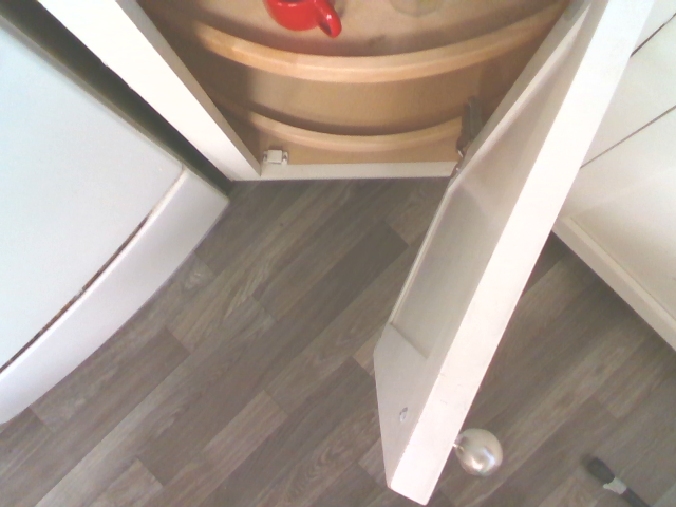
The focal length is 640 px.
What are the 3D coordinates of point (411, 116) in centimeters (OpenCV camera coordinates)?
(10.5, -19.2, 93.2)

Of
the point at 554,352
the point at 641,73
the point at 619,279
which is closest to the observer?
the point at 641,73

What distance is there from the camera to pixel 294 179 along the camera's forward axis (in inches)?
39.77

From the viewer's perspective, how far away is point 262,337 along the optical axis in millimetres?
1069

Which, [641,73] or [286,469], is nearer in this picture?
[641,73]

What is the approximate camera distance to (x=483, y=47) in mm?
635

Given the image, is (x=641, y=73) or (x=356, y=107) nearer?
(x=641, y=73)

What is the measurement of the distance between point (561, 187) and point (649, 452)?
0.903 meters

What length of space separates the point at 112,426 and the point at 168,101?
65.7 centimetres

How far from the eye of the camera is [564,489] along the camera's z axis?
1026 millimetres

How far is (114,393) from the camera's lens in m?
1.075

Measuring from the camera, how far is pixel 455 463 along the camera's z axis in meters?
1.037

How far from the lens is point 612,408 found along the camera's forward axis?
1032 millimetres

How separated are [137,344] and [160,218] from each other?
0.360 meters

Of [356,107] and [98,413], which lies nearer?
[356,107]

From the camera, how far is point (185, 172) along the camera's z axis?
2.616 ft

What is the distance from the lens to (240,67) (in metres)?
0.942

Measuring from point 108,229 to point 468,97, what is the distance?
514 millimetres

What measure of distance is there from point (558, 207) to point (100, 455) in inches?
38.98

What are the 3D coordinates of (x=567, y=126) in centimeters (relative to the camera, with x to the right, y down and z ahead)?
(10.4, -5.6, 29.3)

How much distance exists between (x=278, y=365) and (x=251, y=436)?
0.401 ft

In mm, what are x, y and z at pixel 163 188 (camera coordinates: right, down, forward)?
(-212, -73, 774)

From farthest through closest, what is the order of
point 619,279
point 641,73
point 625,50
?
point 619,279 → point 641,73 → point 625,50
